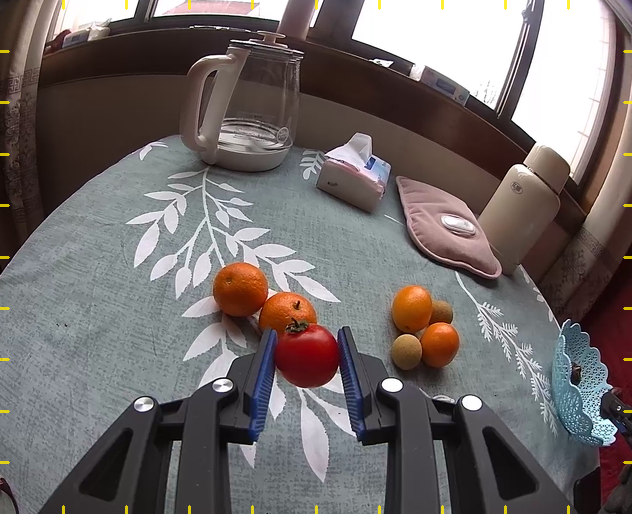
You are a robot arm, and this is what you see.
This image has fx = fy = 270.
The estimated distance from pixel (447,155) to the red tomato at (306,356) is 0.616 m.
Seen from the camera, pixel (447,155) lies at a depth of 0.550 m.
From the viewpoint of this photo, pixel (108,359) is 0.121 m away.
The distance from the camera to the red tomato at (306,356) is 0.107 m.
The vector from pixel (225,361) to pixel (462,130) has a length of 0.647 m.
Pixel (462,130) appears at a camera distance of 0.507 m.
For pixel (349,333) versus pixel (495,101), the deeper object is pixel (495,101).
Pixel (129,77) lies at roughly 0.396 m from the camera.
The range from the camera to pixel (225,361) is 0.156 m.
